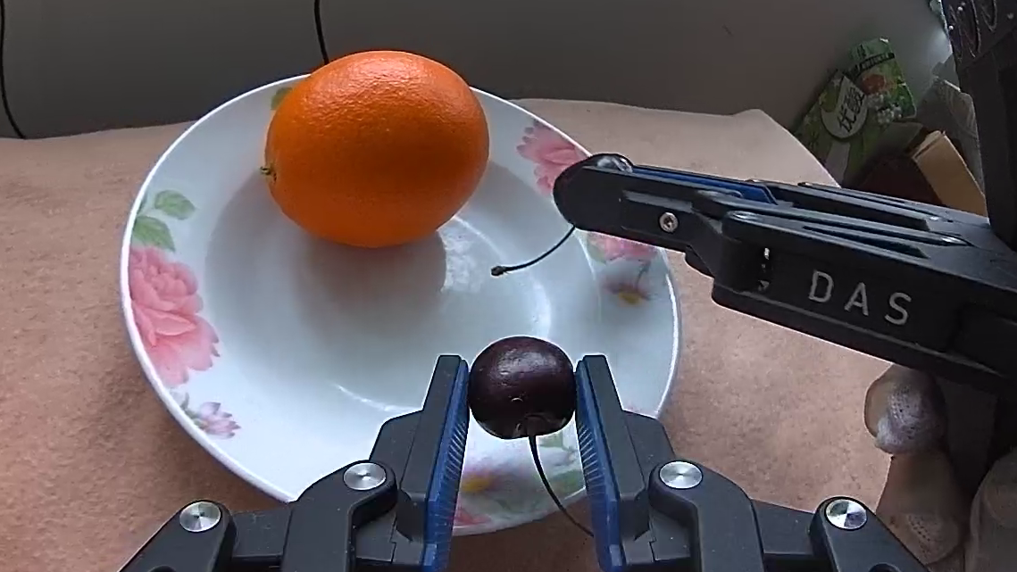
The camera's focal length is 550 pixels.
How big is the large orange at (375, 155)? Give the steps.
True span ~ 6.1 cm
Opposite edges: (375, 51), (375, 246)
Apparent span = 246 - 51 = 195 px
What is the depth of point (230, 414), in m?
0.113
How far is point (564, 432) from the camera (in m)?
0.145
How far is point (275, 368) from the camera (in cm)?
14.1
